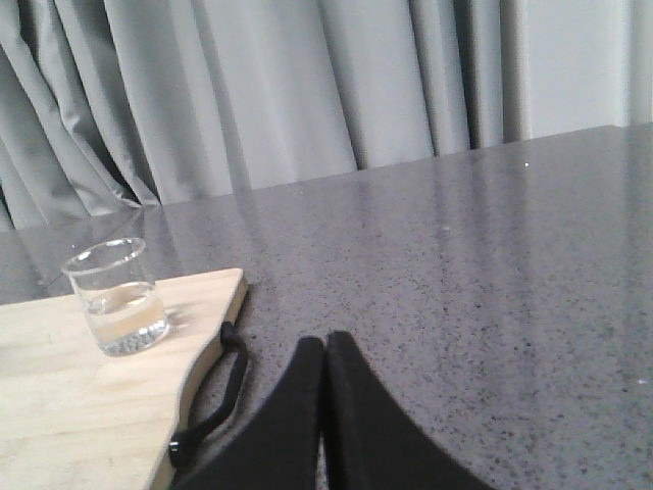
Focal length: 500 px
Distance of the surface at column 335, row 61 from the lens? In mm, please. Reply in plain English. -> Somewhere near 675 millimeters.
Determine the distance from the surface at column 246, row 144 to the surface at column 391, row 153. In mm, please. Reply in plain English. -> It comes to 209 millimeters.
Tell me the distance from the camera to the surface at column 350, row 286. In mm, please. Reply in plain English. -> The surface at column 350, row 286 sits about 375 millimeters away.
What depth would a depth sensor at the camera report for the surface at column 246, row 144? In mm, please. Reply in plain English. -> 724 millimeters.
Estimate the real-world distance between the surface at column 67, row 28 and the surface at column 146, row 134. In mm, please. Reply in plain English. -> Best guess: 155 millimeters.
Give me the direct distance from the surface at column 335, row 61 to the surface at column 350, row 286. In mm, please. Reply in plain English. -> Roughly 405 millimeters in a straight line.
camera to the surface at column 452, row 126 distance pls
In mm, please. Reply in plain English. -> Depth: 692 millimeters.
